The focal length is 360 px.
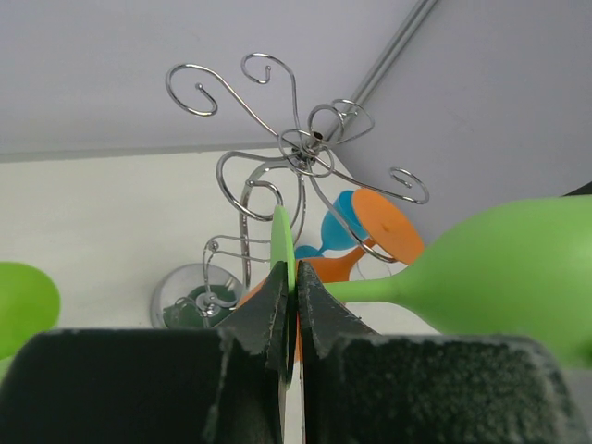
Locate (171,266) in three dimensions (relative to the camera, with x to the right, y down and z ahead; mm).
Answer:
(-191, 63, 552)

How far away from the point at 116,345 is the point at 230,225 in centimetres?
63.6

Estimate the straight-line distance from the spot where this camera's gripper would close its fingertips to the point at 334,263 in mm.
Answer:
163

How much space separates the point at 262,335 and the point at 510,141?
81.4cm

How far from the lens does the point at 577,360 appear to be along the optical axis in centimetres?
14.0

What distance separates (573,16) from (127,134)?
0.812 meters

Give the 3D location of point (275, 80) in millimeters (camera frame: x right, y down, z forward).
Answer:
(-44, -300, 750)

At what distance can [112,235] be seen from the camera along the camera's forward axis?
537 mm

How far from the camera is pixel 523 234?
145 millimetres

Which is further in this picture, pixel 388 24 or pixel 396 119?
pixel 396 119

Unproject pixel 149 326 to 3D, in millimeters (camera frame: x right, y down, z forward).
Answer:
(-197, 134, 482)

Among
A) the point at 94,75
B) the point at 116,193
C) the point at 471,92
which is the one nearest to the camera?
the point at 94,75

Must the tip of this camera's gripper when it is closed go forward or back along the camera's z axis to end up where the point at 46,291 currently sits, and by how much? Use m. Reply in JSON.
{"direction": "forward", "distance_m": 0.160}

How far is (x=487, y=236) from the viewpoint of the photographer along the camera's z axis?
0.150m

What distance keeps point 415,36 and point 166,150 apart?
2.012 feet

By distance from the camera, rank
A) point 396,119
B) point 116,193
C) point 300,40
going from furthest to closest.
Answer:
point 396,119 > point 300,40 > point 116,193

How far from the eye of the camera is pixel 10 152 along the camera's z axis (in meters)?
0.555

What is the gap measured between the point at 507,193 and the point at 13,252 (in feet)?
2.826

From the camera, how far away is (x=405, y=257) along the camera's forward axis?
265 mm

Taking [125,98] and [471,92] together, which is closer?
[125,98]

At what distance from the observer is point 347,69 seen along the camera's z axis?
2.786 feet

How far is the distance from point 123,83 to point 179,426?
2.121ft

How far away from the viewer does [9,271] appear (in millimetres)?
300

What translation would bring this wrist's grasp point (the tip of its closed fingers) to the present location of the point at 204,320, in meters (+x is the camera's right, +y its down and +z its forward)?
(-0.129, 0.115, 0.359)

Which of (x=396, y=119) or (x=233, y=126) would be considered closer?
(x=233, y=126)

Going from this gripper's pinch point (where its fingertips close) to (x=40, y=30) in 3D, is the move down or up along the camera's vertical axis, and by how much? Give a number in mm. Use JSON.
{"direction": "up", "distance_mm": 262}

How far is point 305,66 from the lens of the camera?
0.764 meters
